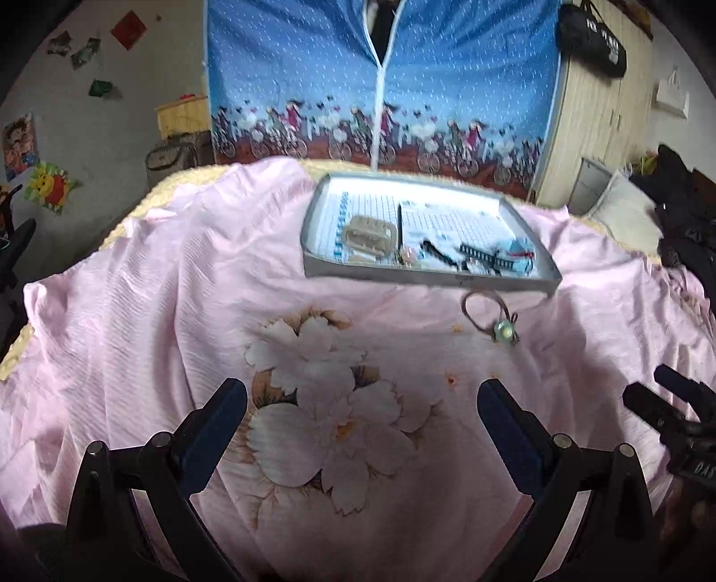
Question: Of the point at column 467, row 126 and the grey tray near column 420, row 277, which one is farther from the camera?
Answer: point at column 467, row 126

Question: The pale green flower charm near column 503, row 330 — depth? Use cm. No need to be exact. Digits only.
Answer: 26

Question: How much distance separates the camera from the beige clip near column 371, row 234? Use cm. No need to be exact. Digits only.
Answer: 30

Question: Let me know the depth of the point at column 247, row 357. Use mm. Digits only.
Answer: 182

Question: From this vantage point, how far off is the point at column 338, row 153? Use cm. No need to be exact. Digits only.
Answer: 102

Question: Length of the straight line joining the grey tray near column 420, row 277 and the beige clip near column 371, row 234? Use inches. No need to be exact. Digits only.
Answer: 3

